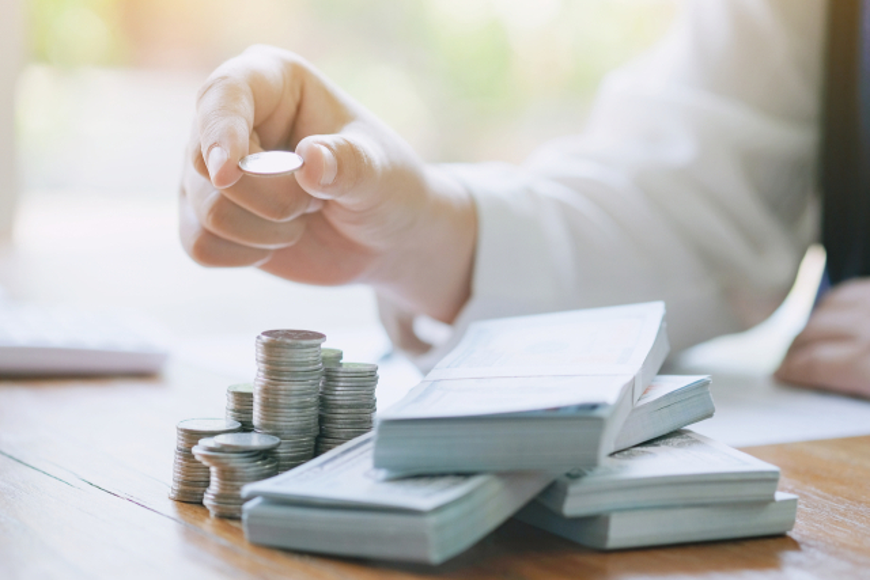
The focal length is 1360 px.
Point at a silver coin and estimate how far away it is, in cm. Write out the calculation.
Location: (292, 337)
Edges: (258, 336), (325, 338)
Apparent size = √((325 - 258)² + (338 - 336)²) = 67 px
True size ≈ 2.4 cm
Distance from the camera = focal length × true size / apparent size = 1360 × 2.4 / 67 = 48.7 cm
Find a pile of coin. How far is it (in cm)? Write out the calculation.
Location: (288, 393)
Edges: (288, 330), (288, 469)
Apparent size = 469 - 330 = 139 px
True size ≈ 4.8 cm
Distance from the camera = focal length × true size / apparent size = 1360 × 4.8 / 139 = 47.0 cm
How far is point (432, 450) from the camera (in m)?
0.422
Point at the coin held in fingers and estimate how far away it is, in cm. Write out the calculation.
Location: (271, 163)
Edges: (239, 166), (302, 162)
Apparent size = √((302 - 239)² + (166 - 162)²) = 63 px
True size ≈ 2.3 cm
Distance from the camera = focal length × true size / apparent size = 1360 × 2.3 / 63 = 49.7 cm
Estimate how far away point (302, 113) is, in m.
0.624
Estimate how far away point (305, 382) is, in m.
0.476
